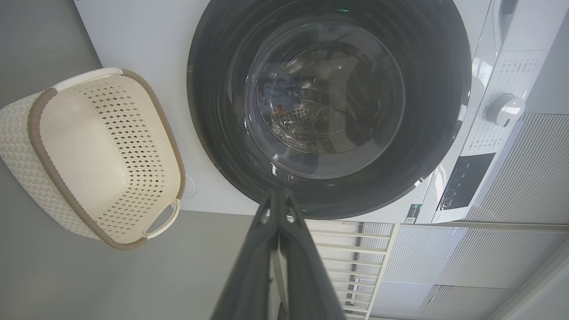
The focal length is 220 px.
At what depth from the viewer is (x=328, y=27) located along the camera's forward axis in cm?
34.1

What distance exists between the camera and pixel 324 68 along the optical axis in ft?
1.265

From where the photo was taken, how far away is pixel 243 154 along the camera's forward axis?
1.421 feet

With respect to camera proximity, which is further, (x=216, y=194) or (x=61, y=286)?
(x=216, y=194)

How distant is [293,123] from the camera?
0.442m

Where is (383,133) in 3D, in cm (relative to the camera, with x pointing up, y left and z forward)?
(4.0, -18.4, 40.1)

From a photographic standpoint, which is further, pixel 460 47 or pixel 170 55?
pixel 170 55

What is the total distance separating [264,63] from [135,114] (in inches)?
11.14

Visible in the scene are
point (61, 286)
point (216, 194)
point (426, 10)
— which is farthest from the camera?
point (216, 194)

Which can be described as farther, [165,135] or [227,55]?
[165,135]

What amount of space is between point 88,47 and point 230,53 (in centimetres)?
31.2

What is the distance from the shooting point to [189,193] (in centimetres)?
57.5

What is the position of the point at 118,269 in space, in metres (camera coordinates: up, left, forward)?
(-0.258, 0.373, 0.474)

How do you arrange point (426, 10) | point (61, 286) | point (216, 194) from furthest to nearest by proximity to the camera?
point (216, 194) → point (61, 286) → point (426, 10)

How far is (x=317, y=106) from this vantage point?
1.369 ft

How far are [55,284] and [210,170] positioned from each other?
1.100ft

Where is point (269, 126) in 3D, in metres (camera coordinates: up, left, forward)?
(0.059, 0.031, 0.452)

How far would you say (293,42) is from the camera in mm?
367

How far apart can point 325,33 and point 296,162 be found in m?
0.248

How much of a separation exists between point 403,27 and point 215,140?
1.158 feet

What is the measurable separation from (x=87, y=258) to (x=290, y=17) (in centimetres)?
58.0

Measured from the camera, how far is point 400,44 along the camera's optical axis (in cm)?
32.4

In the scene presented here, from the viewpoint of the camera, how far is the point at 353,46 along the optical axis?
356 mm
